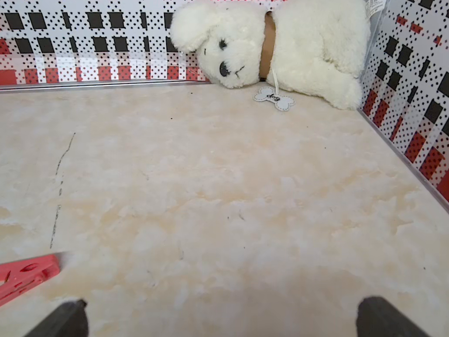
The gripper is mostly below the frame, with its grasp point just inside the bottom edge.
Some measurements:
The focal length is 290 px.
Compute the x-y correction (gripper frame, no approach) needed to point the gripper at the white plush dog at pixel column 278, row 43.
Go 7.7 centimetres to the right and 3.9 centimetres up.

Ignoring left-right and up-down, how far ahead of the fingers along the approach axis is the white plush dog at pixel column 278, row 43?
Roughly 36.2 centimetres.

